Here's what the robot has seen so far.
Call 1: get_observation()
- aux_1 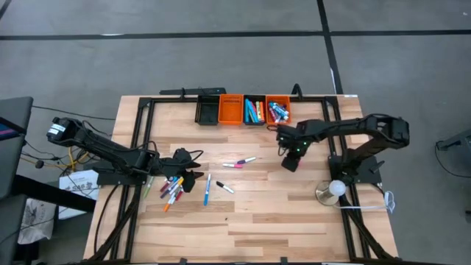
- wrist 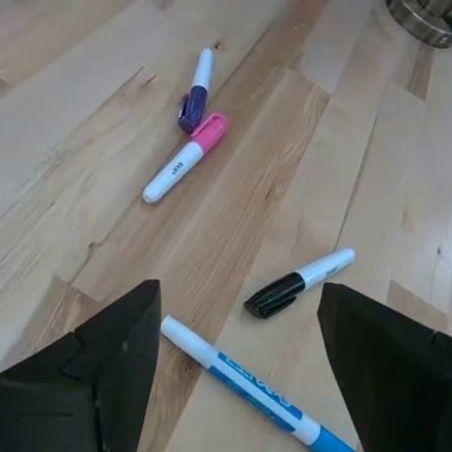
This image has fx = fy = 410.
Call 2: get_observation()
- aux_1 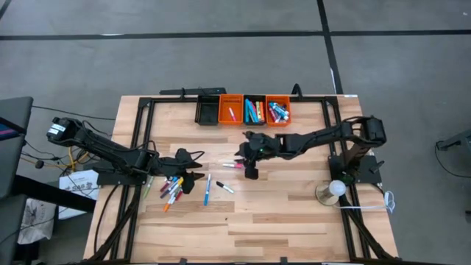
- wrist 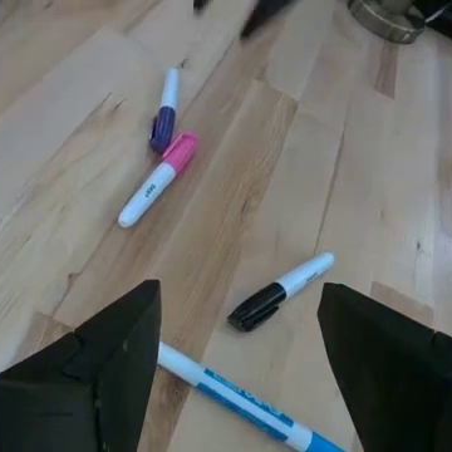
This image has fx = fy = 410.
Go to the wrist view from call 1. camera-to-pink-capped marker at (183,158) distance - 24.3 centimeters
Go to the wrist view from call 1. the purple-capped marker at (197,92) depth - 27.8 centimeters
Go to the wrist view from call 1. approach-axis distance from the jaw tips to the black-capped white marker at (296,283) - 10.5 centimeters
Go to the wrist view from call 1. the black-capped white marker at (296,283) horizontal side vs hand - right
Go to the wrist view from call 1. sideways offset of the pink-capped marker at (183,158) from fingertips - left 2.4 centimeters
